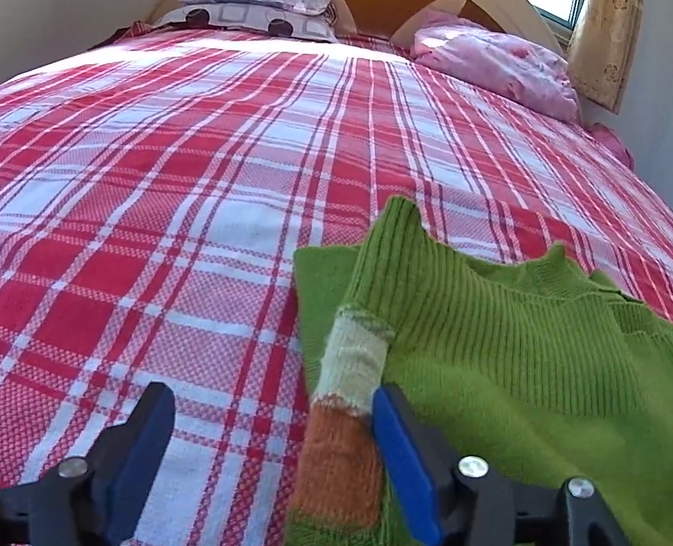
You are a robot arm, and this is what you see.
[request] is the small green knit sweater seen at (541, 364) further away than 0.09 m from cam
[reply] yes
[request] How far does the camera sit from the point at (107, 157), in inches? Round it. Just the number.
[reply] 11
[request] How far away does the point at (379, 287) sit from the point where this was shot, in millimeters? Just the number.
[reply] 163
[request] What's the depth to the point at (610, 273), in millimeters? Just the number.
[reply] 313
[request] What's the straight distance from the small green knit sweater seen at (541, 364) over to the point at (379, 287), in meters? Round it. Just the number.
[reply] 0.09
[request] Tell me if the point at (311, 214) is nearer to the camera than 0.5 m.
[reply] yes
